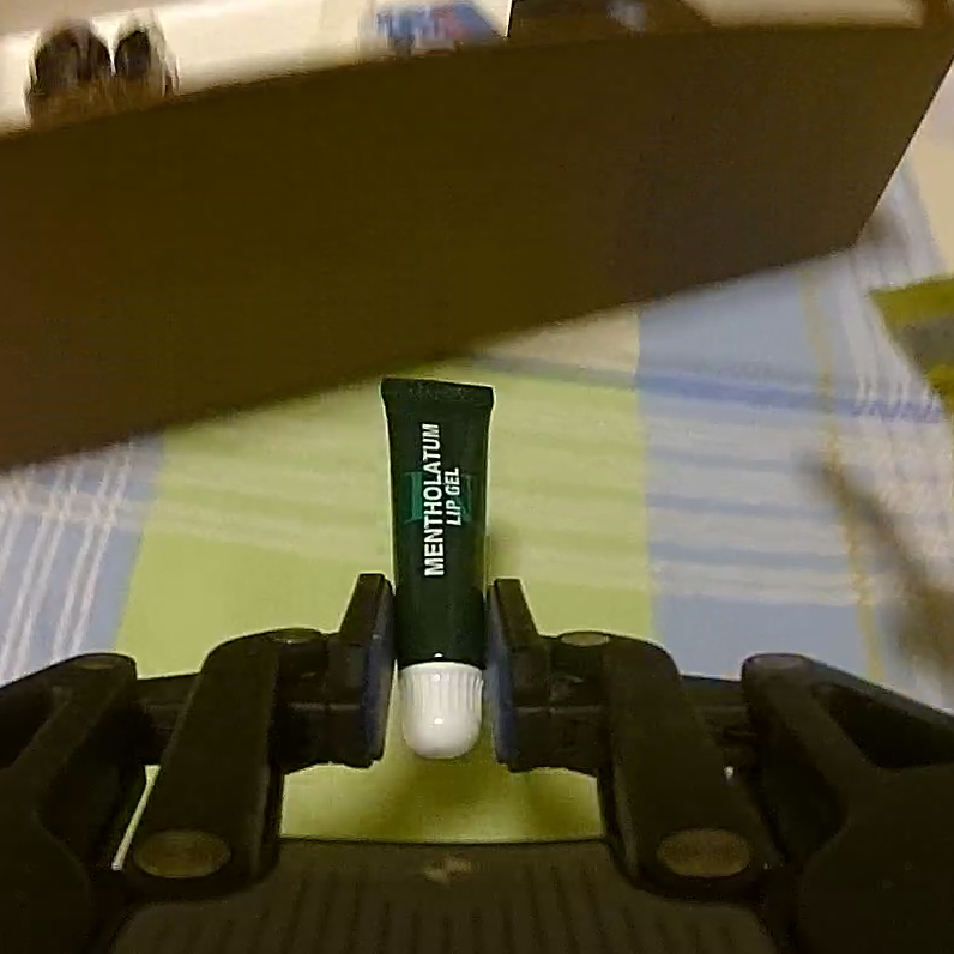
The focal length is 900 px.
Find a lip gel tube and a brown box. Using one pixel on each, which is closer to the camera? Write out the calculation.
Lip gel tube: at (436, 423), depth ≈ 15.1 cm
Brown box: at (296, 223), depth ≈ 21.1 cm
Depths: 15.1 < 21.1
Answer: lip gel tube
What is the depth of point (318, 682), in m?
0.102
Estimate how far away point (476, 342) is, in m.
0.283
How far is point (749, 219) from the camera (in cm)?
28.5
